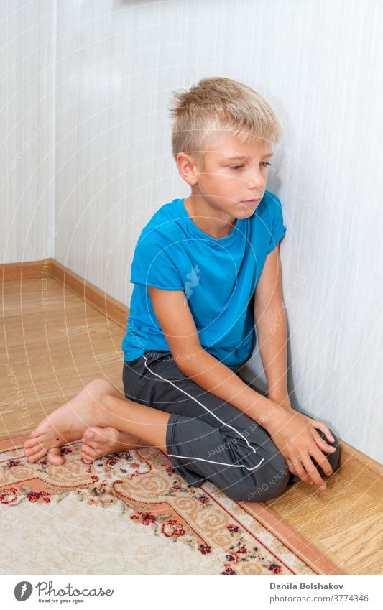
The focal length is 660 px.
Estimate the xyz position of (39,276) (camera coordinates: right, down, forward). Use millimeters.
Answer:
(-400, -75, 1743)

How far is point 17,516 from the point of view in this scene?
823 mm

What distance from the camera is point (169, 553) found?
0.77m

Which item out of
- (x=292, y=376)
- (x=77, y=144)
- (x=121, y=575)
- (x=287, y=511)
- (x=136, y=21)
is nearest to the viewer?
(x=121, y=575)

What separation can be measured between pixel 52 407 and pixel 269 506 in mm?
416

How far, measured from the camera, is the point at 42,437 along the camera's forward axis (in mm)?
962

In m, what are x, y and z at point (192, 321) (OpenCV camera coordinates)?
(0.00, 0.02, 0.95)

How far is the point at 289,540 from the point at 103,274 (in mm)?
866

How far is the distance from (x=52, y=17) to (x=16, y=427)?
104 cm

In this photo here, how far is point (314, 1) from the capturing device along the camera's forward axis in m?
0.89

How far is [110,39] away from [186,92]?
0.39 meters

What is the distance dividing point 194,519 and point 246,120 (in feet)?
1.72

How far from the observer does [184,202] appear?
101 centimetres

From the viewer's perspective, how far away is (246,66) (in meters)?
1.02

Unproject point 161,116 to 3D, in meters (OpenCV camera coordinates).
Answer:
(-0.06, -0.35, 1.25)

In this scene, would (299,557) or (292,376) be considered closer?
(299,557)

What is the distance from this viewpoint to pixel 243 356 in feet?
3.56

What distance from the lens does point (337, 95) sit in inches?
34.6

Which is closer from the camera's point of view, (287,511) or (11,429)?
(287,511)

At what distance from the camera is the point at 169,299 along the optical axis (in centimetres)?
95

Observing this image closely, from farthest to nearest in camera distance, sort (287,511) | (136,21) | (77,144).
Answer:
(77,144)
(136,21)
(287,511)

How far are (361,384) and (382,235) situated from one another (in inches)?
8.3

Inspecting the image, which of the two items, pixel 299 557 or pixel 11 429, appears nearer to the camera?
pixel 299 557
